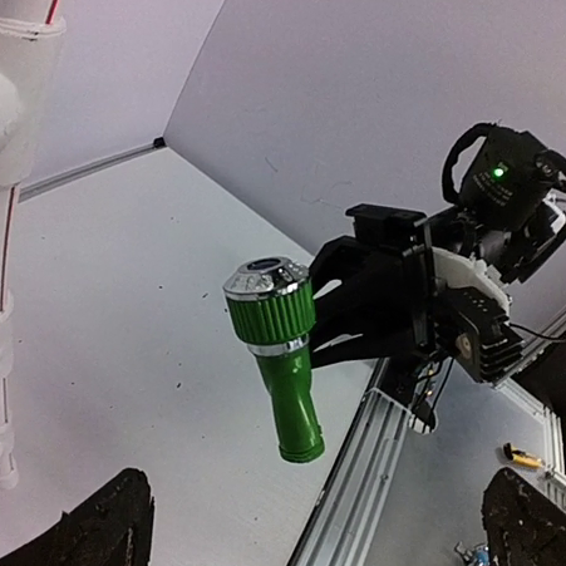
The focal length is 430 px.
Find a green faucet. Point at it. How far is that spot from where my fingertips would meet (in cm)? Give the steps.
Where the fingertips would meet: pixel (323, 492), depth ≈ 9.4 cm
Green faucet: pixel (276, 360), depth ≈ 18.1 cm
Ahead = object depth − fingertip depth = 18.1 − 9.4 = 8.7 cm
Right of the fingertips ≈ -2.0 cm
Down from the fingertips ≈ -1.5 cm
Straight-line distance = √(ahead² + right² + down²) = √(8.7² + (-2.0)² + (-1.5)²) = 9.1 cm
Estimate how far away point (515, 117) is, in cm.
73.7
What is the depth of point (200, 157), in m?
1.022
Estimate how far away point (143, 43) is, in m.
0.708
